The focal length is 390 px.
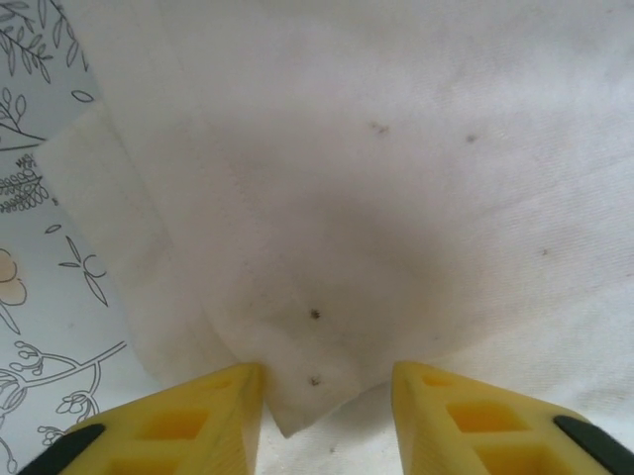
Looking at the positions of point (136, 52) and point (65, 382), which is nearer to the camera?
point (136, 52)

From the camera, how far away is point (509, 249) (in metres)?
0.091

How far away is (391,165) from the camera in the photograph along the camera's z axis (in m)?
0.090

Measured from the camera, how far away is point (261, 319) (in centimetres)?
10.1

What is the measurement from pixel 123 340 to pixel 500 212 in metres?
0.105

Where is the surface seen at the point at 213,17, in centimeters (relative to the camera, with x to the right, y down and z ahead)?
(-2.5, -5.1, 8.8)

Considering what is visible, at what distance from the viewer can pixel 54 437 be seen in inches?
4.60

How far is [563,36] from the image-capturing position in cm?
8.1

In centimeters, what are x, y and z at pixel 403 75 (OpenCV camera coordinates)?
(1.9, -3.6, 8.6)

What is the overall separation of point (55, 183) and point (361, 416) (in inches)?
4.01

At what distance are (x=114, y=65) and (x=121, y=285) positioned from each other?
5.6 cm

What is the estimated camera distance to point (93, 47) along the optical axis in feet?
0.303

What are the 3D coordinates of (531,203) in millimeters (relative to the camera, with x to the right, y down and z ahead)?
(49, -8, 88)

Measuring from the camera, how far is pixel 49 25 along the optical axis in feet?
0.304

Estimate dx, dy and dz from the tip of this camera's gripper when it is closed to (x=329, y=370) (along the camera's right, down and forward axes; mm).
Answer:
(1, 0, 6)

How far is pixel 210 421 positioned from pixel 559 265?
8.3cm

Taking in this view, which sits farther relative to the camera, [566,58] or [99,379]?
[99,379]

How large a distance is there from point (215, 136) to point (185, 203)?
0.019 metres

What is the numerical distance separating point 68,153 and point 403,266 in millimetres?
90

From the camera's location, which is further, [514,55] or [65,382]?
[65,382]

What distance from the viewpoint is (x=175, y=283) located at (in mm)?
102

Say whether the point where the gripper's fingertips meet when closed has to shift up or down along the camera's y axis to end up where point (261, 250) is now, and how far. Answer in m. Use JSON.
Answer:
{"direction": "up", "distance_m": 0.031}

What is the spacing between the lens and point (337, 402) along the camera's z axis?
0.101 m

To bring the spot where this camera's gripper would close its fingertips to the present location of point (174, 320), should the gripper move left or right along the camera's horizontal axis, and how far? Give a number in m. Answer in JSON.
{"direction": "left", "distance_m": 0.041}

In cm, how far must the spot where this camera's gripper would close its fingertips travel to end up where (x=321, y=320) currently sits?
1.4
